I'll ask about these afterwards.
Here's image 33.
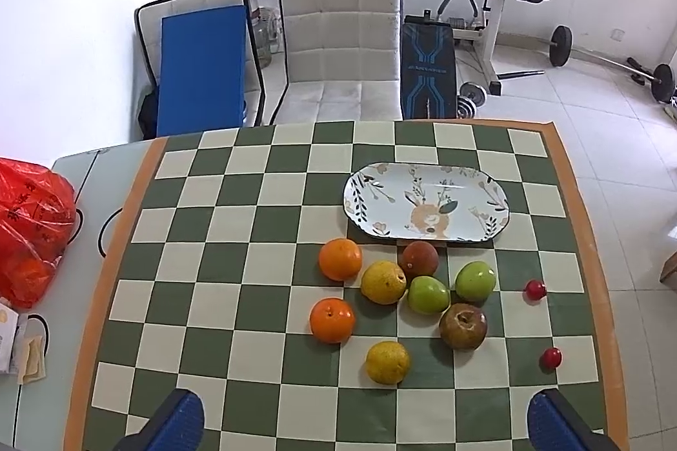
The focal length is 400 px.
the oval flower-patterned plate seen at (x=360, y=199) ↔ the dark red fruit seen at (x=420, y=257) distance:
16.0 centimeters
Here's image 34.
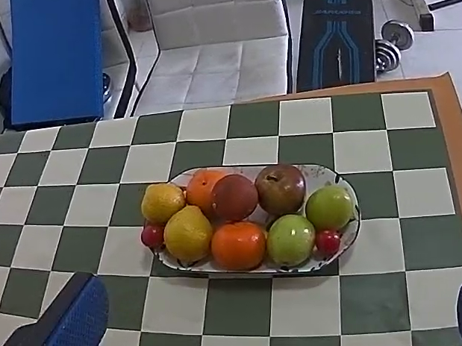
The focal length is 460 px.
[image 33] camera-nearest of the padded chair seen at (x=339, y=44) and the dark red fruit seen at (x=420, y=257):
the dark red fruit
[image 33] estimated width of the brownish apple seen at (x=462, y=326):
6.6 centimeters
